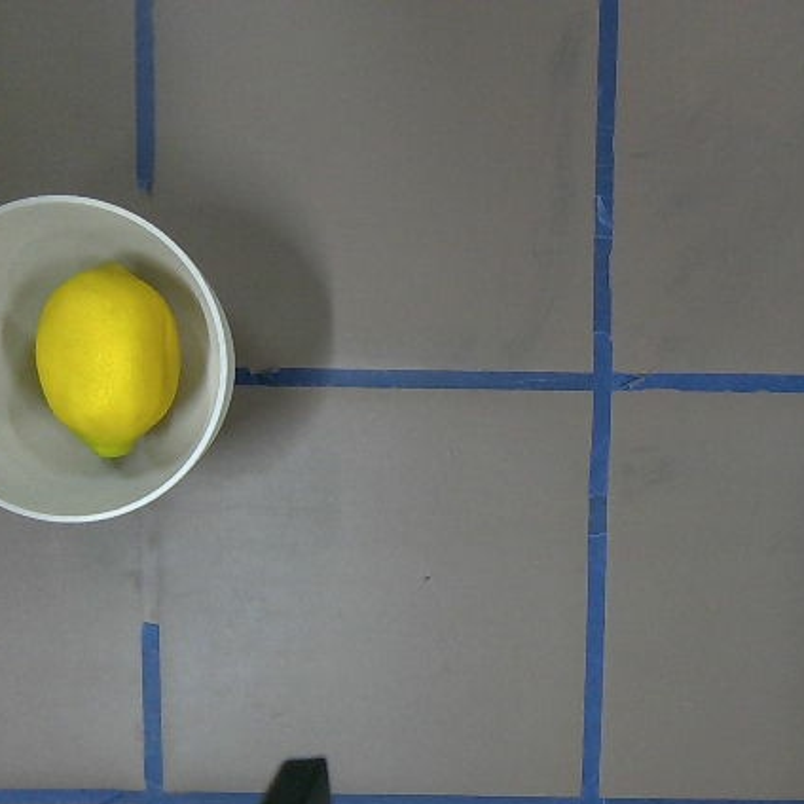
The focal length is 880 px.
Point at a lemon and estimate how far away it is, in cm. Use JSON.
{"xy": [109, 355], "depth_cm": 42.2}
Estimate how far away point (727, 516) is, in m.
0.482
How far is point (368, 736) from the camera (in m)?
0.492
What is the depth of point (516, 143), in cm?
46.2
